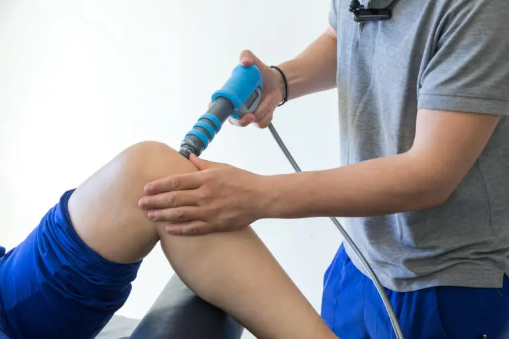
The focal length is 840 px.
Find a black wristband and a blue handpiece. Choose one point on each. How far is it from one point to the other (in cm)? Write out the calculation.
Black wristband: pixel (285, 85), depth ≈ 142.2 cm
Blue handpiece: pixel (225, 107), depth ≈ 123.4 cm
Offset across the image ≈ 10.8 cm
Depth offset = 142.2 - 123.4 = 18.8 cm
Straight-line distance = √(offset across the image² + depth offset²) = √(10.8² + 18.8²) = 21.7 cm
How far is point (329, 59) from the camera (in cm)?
144.5
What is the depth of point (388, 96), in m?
1.206
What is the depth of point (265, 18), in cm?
194.3
